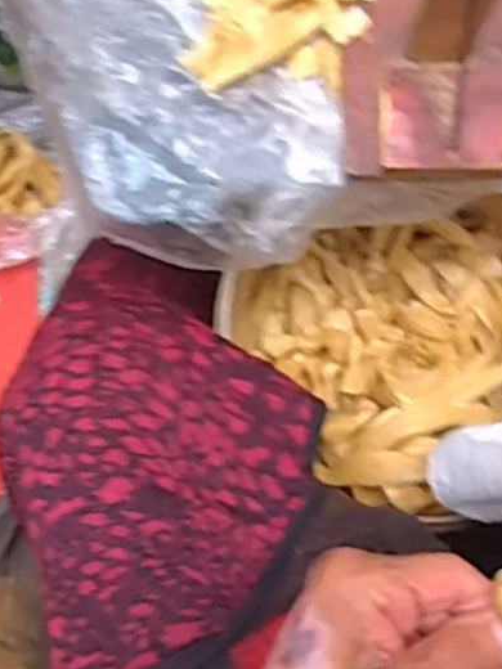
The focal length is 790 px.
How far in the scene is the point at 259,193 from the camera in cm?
48.6

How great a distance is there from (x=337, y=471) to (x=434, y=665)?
1.160 ft

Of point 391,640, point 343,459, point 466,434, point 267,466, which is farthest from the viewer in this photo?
point 343,459

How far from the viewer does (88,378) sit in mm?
441

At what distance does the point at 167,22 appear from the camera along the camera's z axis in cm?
49.8

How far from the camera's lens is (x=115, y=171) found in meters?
0.489

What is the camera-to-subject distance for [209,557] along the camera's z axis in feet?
1.353

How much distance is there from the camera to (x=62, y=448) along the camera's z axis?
430mm

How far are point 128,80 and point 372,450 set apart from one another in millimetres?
308

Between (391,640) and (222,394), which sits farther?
(222,394)

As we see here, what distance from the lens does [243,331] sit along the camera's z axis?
0.669m

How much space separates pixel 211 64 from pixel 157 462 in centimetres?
24.4

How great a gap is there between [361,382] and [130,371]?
24.2 centimetres

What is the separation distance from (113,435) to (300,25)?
272 millimetres

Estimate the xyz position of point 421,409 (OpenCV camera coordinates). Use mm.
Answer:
(127, 56, 582)

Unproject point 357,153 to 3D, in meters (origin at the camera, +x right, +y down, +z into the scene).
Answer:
(0.065, -0.109, 0.477)

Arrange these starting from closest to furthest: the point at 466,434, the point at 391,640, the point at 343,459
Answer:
the point at 391,640 → the point at 466,434 → the point at 343,459

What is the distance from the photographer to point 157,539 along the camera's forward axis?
410mm

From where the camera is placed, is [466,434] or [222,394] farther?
[466,434]

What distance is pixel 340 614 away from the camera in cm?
26.2

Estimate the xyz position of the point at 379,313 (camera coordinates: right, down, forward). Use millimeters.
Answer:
(106, -17, 647)

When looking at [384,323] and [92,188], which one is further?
[384,323]

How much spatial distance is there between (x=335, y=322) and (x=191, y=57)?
24.5cm
